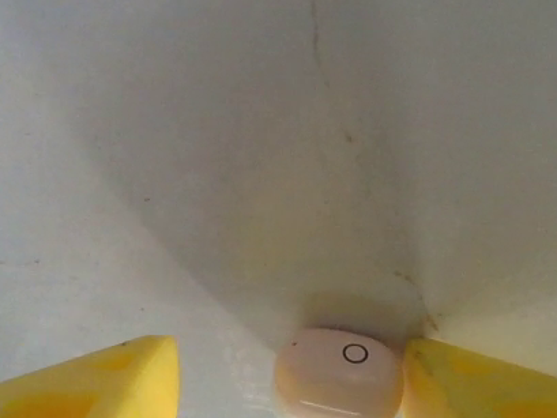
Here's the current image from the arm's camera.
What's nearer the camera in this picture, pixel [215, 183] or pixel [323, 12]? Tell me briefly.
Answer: Looks like pixel [323, 12].
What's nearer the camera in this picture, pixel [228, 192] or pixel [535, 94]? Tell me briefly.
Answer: Looks like pixel [535, 94].
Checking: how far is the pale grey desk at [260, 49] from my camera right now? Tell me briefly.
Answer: It's 67 mm away.
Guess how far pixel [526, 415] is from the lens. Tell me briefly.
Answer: Roughly 73 mm from the viewpoint.
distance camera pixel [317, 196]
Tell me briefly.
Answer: Depth: 78 mm.
